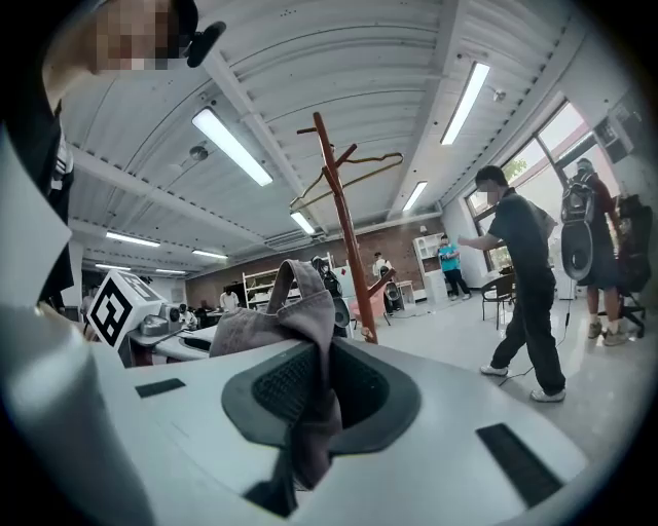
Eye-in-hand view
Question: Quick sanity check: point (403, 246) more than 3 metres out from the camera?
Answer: Yes.

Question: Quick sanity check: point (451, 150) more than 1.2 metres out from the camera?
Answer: Yes.

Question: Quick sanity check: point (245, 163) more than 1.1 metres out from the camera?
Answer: Yes.

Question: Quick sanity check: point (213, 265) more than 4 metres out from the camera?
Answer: Yes.

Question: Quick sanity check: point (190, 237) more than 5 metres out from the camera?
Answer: No.

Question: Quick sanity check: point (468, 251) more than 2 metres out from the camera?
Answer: Yes.

